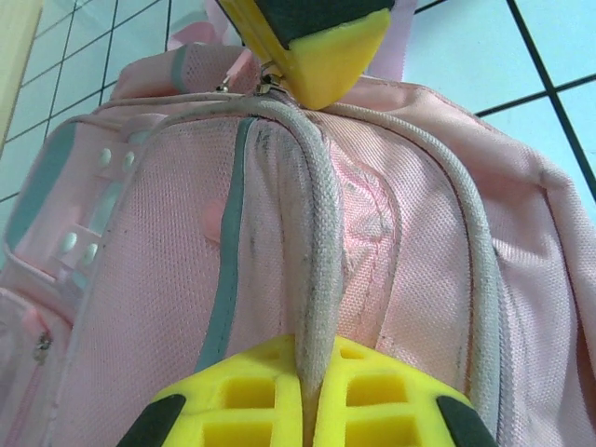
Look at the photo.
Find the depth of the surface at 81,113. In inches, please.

17.4 in

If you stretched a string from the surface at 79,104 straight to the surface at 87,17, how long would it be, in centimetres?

17.1 cm

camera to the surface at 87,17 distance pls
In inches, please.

20.6 in

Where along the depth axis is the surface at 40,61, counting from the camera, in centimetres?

55.0 cm

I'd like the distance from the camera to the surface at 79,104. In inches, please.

17.7 in

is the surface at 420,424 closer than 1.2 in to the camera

no

